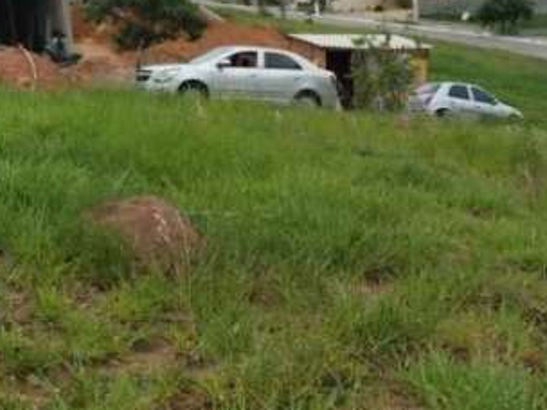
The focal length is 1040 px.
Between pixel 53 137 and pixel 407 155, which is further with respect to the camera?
pixel 407 155

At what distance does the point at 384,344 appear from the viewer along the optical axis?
4114 mm

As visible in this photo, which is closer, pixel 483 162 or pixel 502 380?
pixel 502 380

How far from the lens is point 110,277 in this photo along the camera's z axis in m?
4.59

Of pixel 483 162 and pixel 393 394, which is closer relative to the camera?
pixel 393 394

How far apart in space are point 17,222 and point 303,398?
1.95 metres

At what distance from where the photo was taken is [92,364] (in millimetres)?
3874

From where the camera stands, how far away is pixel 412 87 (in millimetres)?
25373

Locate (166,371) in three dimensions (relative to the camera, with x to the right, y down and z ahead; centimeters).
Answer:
(-38, 59, 378)

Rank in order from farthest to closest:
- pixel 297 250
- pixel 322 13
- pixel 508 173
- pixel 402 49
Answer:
1. pixel 322 13
2. pixel 402 49
3. pixel 508 173
4. pixel 297 250

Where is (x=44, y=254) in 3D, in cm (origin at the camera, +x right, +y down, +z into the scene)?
(-99, 21, 468)

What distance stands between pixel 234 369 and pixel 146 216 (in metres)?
1.37

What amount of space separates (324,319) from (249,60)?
15580mm

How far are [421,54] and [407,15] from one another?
46.4 m

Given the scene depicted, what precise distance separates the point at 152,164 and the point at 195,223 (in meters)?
1.36

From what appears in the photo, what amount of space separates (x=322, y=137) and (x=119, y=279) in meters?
4.91

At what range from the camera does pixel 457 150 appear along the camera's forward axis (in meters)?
9.17

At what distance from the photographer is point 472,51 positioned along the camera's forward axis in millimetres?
50434

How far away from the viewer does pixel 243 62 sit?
19422 mm

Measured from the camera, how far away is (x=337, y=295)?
176 inches

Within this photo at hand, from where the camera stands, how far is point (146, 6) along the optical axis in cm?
3045

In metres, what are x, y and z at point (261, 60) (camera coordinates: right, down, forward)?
(-0.21, -2.72, 19.61)

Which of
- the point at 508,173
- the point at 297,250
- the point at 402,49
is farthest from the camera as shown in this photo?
the point at 402,49
